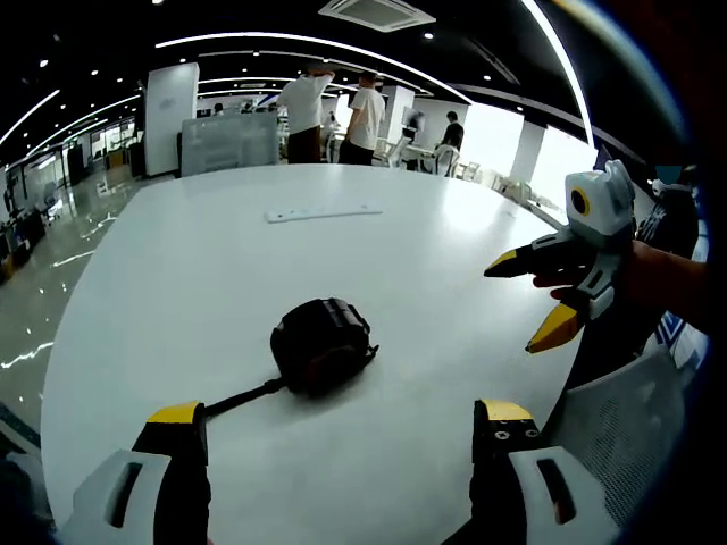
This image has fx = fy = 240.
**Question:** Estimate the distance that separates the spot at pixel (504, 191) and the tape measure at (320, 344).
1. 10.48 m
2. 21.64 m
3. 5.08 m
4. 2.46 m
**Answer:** 3

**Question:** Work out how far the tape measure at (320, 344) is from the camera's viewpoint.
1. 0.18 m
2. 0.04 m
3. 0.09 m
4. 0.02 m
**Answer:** 1

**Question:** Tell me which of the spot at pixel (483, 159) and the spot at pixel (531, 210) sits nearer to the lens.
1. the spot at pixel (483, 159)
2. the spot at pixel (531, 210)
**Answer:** 2

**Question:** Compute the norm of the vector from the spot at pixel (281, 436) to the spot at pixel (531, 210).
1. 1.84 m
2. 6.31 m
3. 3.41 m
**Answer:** 3

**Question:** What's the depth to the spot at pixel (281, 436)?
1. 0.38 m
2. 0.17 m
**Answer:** 2

